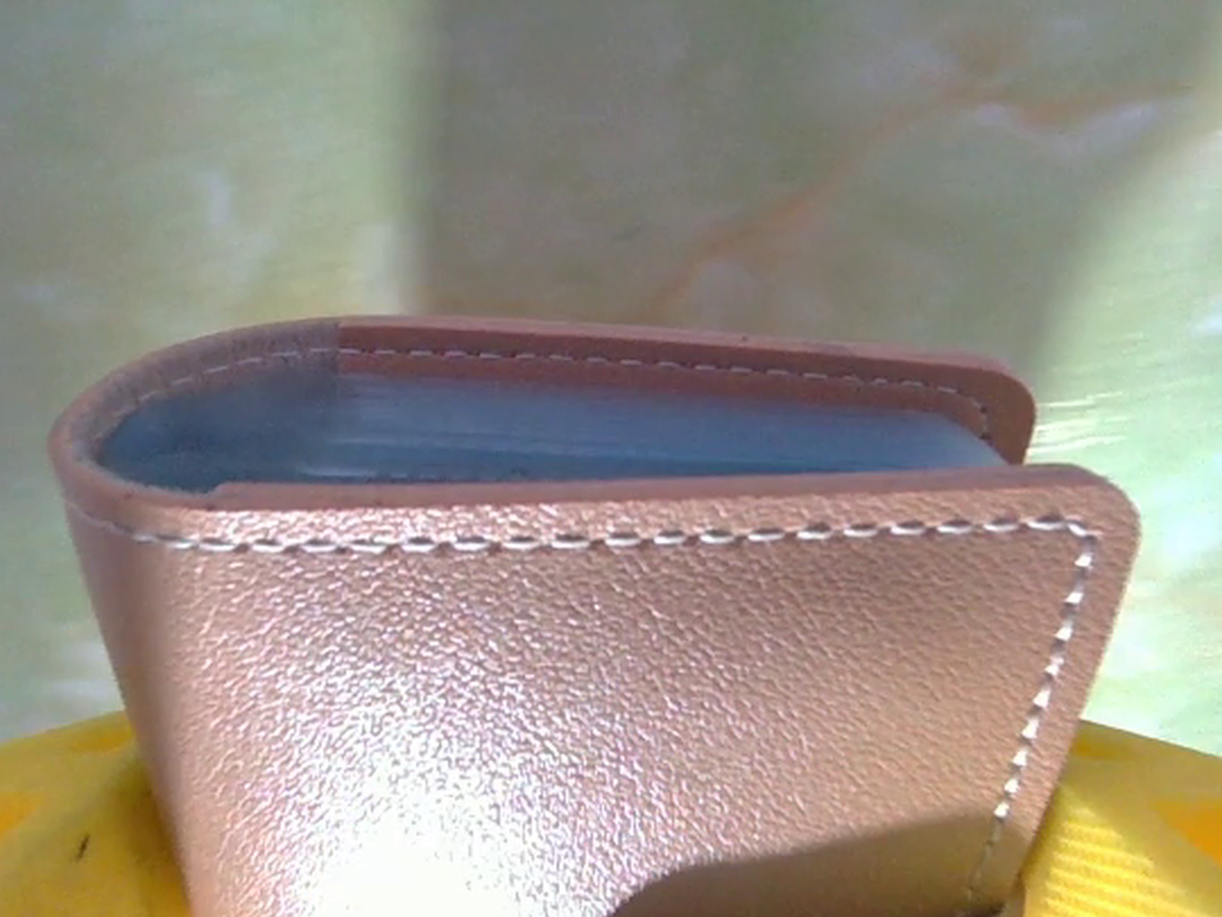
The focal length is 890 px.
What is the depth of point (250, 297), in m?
0.11
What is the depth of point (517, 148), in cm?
10.1
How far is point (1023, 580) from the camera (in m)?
0.06
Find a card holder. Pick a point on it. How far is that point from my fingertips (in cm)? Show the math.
Where the fingertips would meet: at (589, 689), depth ≈ 9.5 cm
Card holder: at (537, 639), depth ≈ 5.7 cm
Forward = object depth - fingertip depth = 5.7 - 9.5 = -3.8 cm
Right of the fingertips ≈ -0.4 cm
Down from the fingertips ≈ -1.5 cm
Straight-line distance = √(forward² + right² + down²) = √((-3.8)² + (-0.4)² + (-1.5)²) = 4.1 cm
